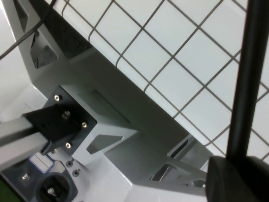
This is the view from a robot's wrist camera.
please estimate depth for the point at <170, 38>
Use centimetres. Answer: around 32.6 centimetres
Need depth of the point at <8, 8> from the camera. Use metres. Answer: around 0.459 metres
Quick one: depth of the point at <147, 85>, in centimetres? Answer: around 35.2 centimetres
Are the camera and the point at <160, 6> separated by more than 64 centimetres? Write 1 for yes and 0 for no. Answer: 0
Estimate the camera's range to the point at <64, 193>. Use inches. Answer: around 19.2 inches
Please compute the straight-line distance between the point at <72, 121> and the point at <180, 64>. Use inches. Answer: around 7.0 inches
